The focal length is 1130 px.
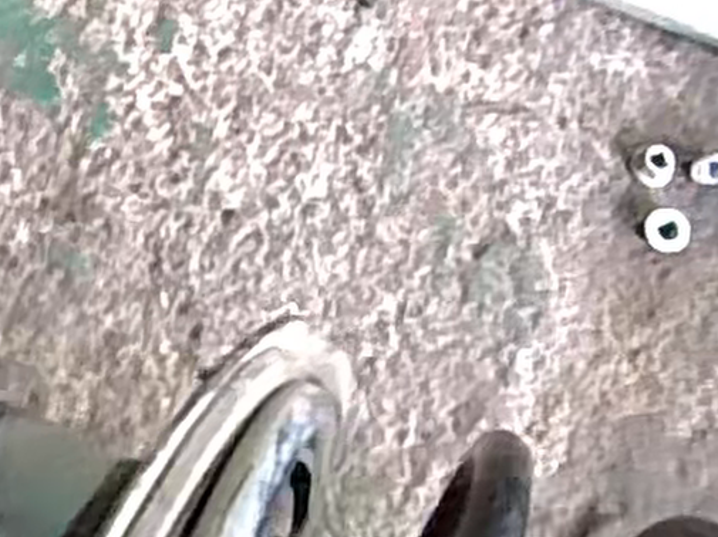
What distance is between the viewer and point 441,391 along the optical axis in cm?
51.8

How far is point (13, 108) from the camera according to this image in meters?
0.53

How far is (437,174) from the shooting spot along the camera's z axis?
1.768ft

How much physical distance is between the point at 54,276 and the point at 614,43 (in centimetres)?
29.3

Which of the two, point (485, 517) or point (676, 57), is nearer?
point (485, 517)

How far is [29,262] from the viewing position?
1.707ft

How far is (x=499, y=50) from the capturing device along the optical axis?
0.56m

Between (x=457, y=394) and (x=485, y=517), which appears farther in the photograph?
(x=457, y=394)

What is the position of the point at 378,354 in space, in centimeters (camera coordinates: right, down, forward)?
(0.9, 3.9, 52.1)

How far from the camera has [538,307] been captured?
1.739 ft

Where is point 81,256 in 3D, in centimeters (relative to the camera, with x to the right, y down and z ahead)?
(-12.9, -0.6, 52.1)

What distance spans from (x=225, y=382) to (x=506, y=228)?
294mm

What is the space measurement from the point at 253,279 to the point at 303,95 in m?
0.09

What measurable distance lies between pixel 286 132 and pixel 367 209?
5.4cm

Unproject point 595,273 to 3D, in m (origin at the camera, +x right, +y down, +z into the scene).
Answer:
(0.110, 0.002, 0.539)

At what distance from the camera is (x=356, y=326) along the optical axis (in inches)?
20.59

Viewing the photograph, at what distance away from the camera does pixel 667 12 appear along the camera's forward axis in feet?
1.83

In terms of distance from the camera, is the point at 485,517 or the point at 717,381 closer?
the point at 485,517

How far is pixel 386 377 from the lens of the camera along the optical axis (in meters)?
0.52

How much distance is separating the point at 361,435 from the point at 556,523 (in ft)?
0.31

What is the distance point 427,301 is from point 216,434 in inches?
10.96
